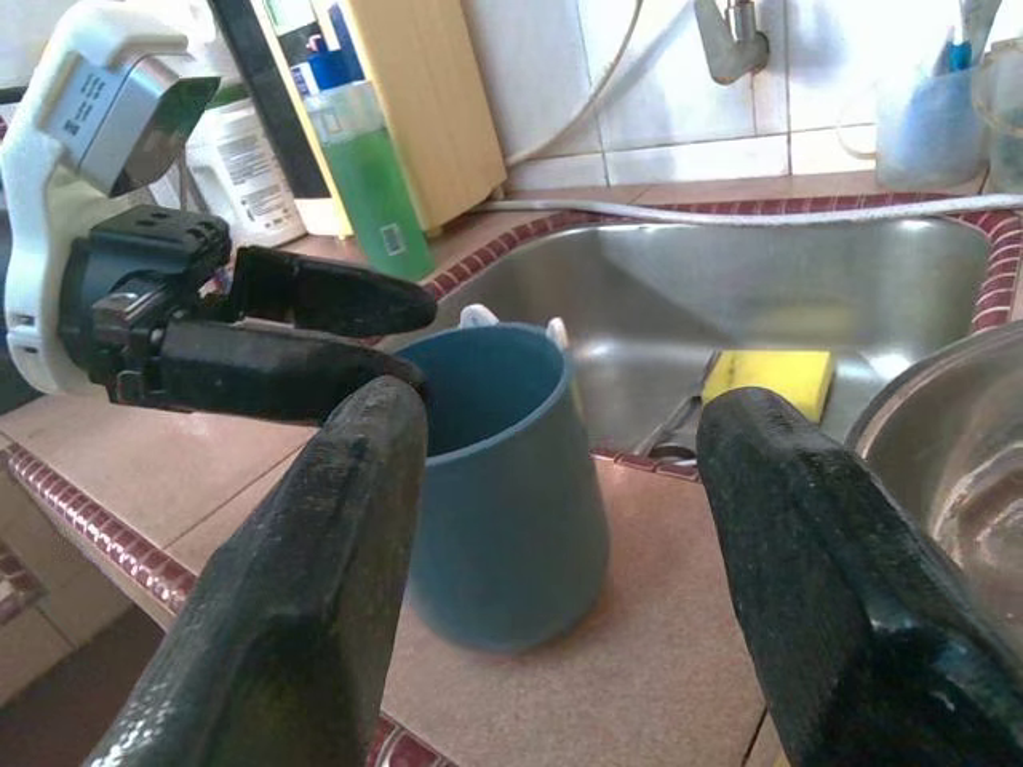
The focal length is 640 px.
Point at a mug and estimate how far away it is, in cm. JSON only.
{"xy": [509, 552], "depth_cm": 18.7}
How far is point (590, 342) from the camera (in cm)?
66.5
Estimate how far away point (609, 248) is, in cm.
62.2
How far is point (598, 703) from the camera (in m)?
0.200
